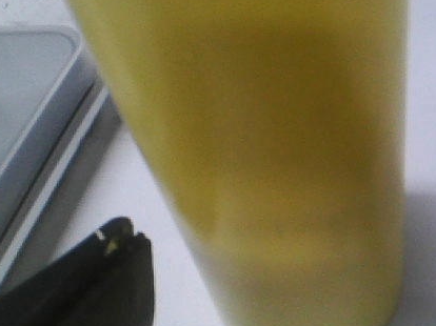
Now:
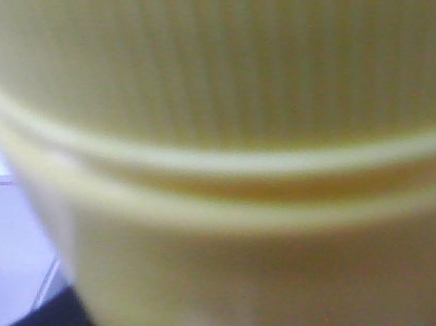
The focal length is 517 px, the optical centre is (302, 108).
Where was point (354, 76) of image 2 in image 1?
out of view
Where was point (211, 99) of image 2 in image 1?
out of view
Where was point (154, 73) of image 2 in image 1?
out of view
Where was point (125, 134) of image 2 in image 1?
out of view
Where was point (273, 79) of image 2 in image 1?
out of view
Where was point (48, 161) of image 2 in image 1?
out of view
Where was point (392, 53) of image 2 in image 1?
out of view
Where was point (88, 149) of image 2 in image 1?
out of view
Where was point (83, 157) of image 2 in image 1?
out of view
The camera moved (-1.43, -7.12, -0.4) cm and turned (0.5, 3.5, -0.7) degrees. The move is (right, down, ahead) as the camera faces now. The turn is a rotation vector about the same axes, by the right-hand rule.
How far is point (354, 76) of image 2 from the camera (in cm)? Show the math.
Same point in image 1: out of view, so can't triangulate
Estimated depth ≈ 6.1 cm
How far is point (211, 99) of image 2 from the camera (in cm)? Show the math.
Same point in image 1: out of view, so can't triangulate
Estimated depth ≈ 6.2 cm
